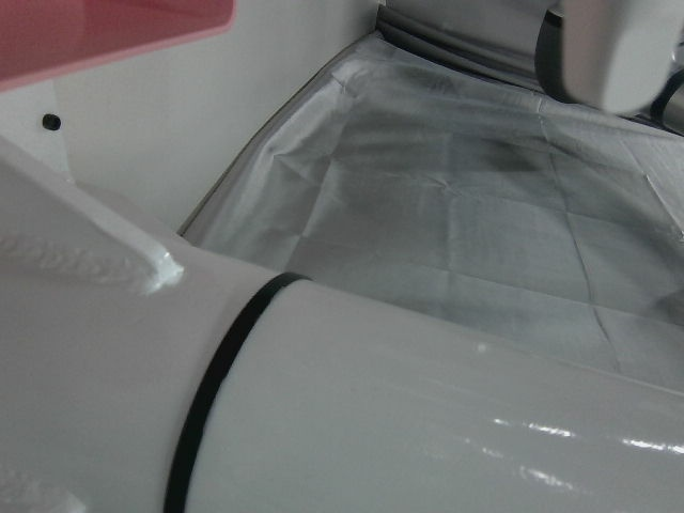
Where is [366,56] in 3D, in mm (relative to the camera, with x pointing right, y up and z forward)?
(47, 423, 1042)

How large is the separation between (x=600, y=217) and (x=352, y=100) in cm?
47.0

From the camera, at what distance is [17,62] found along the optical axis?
0.193m

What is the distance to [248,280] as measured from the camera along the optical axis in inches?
7.80

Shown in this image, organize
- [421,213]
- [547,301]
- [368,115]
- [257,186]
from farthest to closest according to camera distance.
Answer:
[368,115], [421,213], [257,186], [547,301]

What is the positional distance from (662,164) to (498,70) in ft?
1.467

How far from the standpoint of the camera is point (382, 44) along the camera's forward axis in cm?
114.5

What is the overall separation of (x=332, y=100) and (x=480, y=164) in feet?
0.912

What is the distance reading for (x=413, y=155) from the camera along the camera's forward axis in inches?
32.11

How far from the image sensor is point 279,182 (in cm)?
67.0

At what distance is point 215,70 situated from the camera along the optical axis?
0.516 metres

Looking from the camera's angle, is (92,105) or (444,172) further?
(444,172)

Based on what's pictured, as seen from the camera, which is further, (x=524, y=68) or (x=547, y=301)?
(x=524, y=68)

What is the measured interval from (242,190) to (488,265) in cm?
32.4

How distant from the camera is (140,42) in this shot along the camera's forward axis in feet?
0.754

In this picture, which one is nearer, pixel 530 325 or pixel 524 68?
pixel 530 325

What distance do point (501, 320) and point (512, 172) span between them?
369 mm

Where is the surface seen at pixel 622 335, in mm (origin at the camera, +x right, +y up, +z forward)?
(320, -90, 565)

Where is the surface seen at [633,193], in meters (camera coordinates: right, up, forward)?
(0.497, 0.107, 0.845)

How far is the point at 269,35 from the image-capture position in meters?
0.627

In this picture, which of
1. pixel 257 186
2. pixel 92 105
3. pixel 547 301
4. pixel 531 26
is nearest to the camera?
pixel 92 105

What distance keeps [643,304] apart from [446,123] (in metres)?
0.486

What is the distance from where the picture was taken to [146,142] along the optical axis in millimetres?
435
